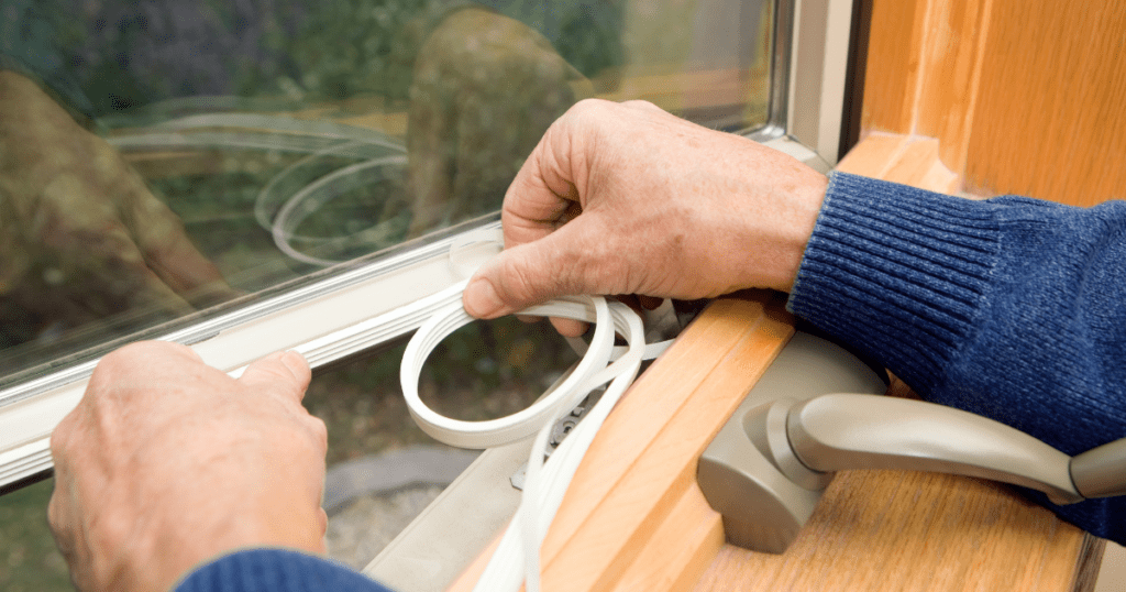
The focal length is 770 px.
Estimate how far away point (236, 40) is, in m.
0.403
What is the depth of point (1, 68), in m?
0.342
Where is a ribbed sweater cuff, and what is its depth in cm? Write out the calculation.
Location: (896, 272)
Edges: (819, 216), (973, 328)
Apparent size = sqrt((973 - 819)^2 + (328 - 216)^2) = 190 px
True size ≈ 9.6 cm
Depth = focal length * true size / apparent size = 770 * 9.6 / 190 = 38.9 cm
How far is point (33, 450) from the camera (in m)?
0.368
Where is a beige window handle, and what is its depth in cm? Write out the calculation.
Location: (922, 442)
Edges: (775, 404), (1068, 467)
Apparent size = sqrt((1068 - 775)^2 + (467 - 404)^2) = 300 px
True size ≈ 12.7 cm
Depth = focal length * true size / apparent size = 770 * 12.7 / 300 = 32.6 cm
